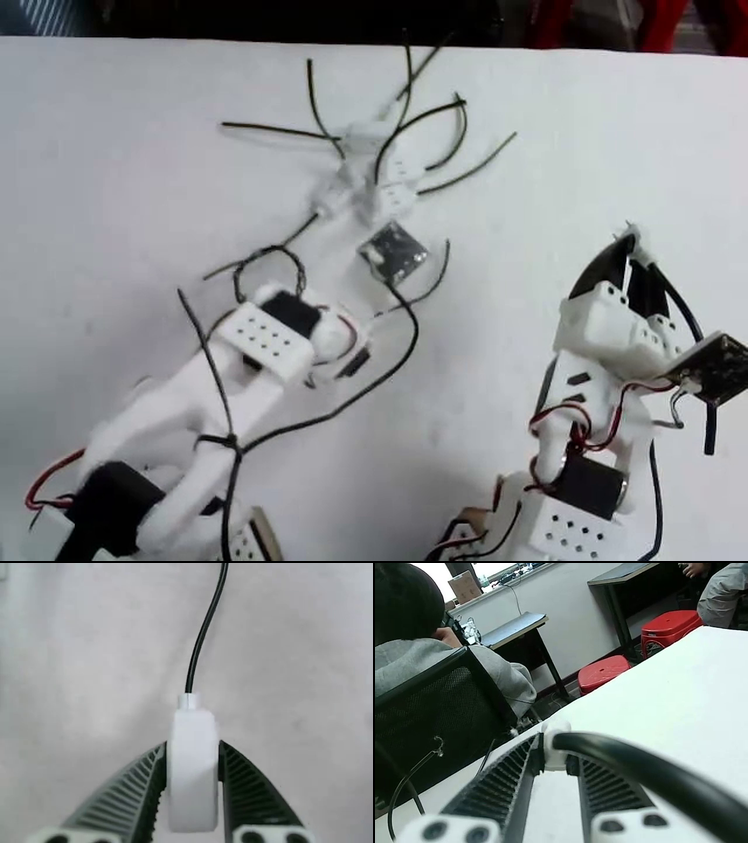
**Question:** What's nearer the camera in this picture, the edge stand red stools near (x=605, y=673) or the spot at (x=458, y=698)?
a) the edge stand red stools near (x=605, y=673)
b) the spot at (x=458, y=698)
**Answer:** b

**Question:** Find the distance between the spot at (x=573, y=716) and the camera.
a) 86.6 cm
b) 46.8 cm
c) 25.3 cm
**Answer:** b

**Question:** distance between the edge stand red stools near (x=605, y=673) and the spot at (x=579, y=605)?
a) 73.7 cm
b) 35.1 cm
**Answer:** a

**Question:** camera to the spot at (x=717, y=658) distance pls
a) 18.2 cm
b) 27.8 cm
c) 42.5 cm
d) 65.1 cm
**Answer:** c

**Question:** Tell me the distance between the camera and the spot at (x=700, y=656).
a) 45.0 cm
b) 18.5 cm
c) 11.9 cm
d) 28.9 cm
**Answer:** a

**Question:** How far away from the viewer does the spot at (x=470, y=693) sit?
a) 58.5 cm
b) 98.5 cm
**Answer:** a

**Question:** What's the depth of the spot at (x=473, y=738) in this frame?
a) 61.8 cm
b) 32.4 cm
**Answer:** a

